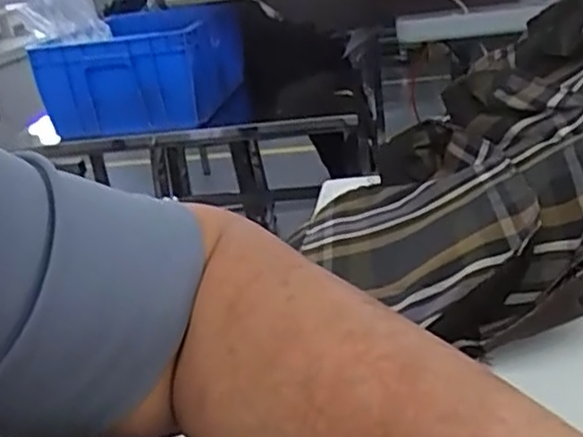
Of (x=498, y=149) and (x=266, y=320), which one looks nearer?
(x=266, y=320)

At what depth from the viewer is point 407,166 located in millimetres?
539

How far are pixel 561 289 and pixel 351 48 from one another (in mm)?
1797

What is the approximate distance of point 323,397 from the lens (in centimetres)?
24.2

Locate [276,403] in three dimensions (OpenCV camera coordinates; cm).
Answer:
(-0.5, 6.6, 25.3)

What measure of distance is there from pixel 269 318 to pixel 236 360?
0.069 ft

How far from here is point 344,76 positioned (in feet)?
6.20

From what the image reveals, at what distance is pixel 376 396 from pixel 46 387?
0.15 m

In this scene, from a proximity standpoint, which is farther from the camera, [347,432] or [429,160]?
[429,160]

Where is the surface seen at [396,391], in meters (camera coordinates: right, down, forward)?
(0.034, 0.056, 0.227)

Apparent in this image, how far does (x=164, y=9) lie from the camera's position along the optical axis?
1.99m

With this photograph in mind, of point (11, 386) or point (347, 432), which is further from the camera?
point (11, 386)

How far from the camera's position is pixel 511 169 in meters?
0.45

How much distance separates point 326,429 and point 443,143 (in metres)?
0.32

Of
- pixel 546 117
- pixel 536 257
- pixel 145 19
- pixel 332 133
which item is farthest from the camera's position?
pixel 145 19

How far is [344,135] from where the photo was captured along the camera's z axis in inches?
58.90

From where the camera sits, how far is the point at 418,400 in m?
0.22

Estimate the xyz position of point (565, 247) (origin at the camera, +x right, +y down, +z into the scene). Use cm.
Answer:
(14.4, 1.5, 36.9)

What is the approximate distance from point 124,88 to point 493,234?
49.10 inches

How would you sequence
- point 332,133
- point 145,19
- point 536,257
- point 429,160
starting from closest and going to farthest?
1. point 536,257
2. point 429,160
3. point 332,133
4. point 145,19

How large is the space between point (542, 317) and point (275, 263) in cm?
12.7

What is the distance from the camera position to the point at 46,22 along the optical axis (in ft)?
5.37

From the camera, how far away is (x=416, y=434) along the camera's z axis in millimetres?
212
